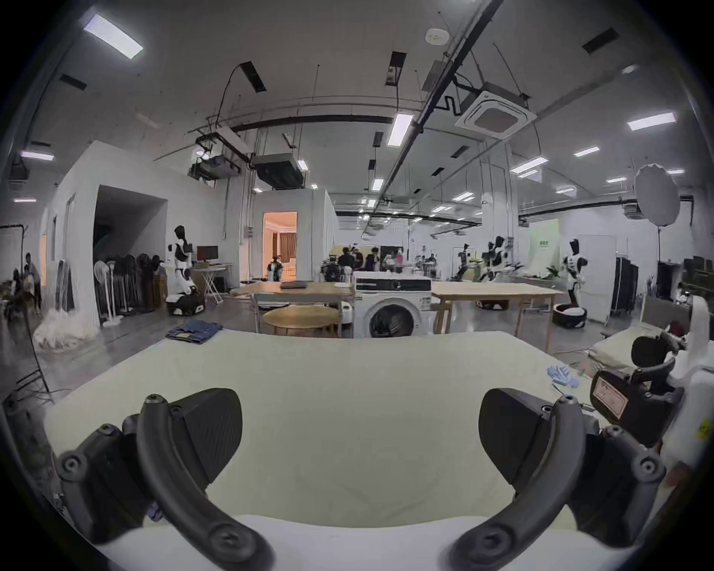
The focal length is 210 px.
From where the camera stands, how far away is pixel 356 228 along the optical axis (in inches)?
321.31

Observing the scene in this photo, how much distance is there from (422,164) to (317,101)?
19.857ft

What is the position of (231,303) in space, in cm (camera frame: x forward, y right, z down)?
(406.1, -271.4, 37.1)

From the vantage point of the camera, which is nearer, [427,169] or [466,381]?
[466,381]

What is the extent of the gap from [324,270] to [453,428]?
104.85 inches

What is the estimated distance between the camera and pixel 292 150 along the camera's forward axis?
6739mm

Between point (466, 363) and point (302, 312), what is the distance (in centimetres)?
161.1

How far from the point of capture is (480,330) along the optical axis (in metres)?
2.74

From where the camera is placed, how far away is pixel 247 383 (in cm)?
60.2

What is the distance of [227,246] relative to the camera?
5274 mm

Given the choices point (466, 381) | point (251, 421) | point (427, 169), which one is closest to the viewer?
point (251, 421)

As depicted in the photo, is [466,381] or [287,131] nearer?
[466,381]

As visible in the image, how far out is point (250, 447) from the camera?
0.35 meters

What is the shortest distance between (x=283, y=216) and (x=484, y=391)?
270.84 inches

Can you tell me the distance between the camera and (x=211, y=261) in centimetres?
484.9

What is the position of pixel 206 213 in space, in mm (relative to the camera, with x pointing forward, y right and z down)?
(4576, -4078, -1951)

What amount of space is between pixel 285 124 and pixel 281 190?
288.1cm

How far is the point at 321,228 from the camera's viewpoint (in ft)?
20.28

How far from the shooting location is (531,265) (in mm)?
4049

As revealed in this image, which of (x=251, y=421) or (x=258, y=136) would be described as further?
(x=258, y=136)

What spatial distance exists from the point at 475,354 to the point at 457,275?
6.08m

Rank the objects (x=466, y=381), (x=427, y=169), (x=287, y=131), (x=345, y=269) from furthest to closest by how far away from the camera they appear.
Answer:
(x=427, y=169) > (x=287, y=131) > (x=345, y=269) > (x=466, y=381)

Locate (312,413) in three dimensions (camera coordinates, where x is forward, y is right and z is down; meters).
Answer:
(0.502, -0.122, 0.346)
